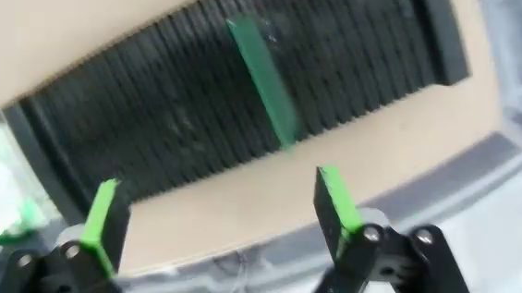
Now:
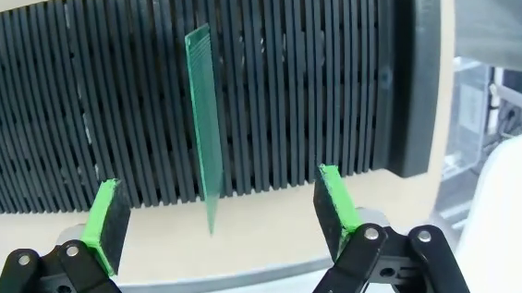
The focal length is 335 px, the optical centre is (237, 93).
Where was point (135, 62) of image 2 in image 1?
[207, 56]
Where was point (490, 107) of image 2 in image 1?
out of view
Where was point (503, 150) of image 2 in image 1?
out of view
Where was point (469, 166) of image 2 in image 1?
out of view
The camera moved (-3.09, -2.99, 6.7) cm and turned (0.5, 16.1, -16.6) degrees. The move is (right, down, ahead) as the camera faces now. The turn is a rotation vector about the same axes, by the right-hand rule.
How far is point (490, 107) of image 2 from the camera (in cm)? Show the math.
Same point in image 1: out of view, so can't triangulate
Estimated depth: about 137.1 cm
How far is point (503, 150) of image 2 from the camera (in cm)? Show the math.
Same point in image 1: out of view, so can't triangulate
Estimated depth: about 36.9 cm
